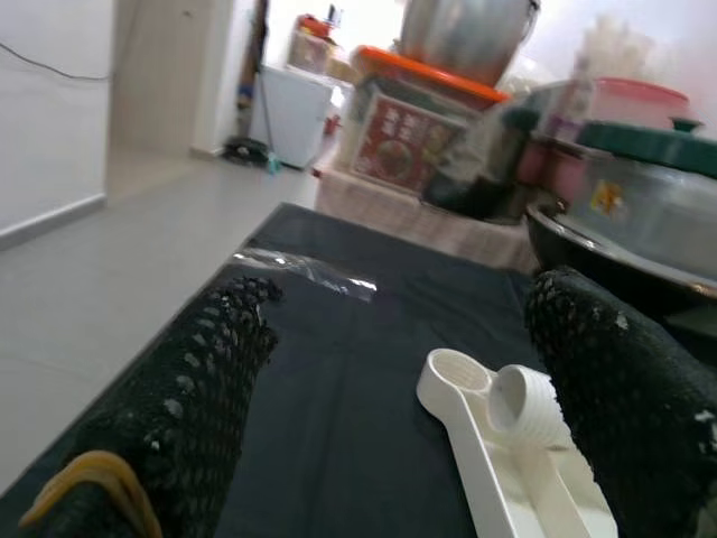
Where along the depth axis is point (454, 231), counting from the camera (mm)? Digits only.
1059
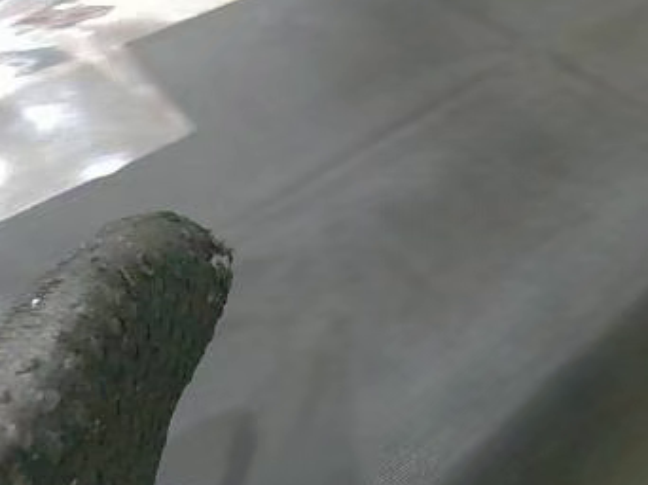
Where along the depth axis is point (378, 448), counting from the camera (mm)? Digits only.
141
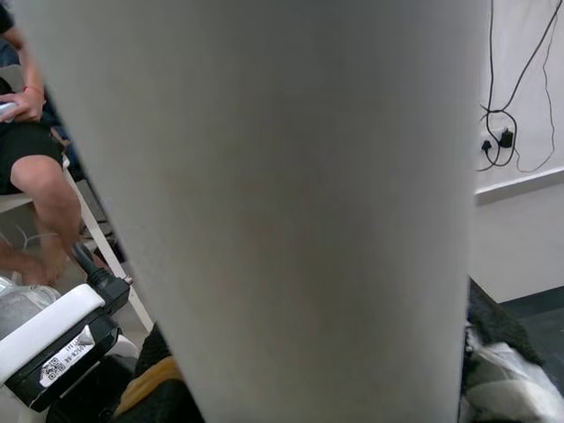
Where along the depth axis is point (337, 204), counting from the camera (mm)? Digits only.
48
